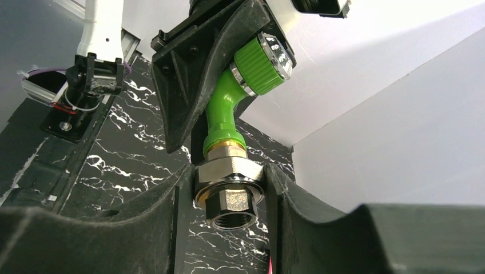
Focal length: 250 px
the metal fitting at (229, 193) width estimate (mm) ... 35
